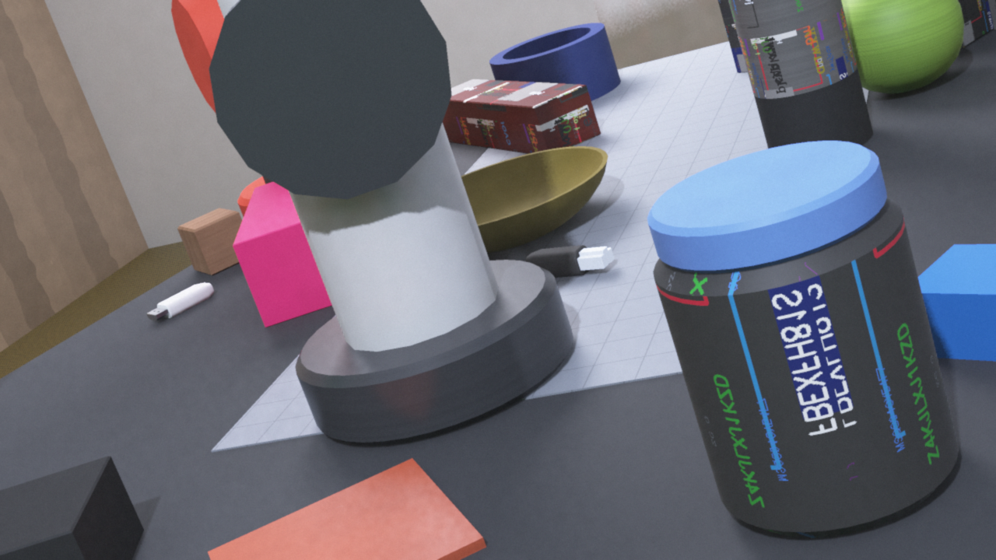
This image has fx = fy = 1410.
The distance from the camera to the plug seen at x=571, y=260 comes out to seven hundred thirty-nine millimetres.
The distance from the camera to the block seen at x=212, y=240 comes out to nine hundred ninety-one millimetres.
The distance from the camera to the box seen at x=520, y=115 comes out to one thousand sixteen millimetres.
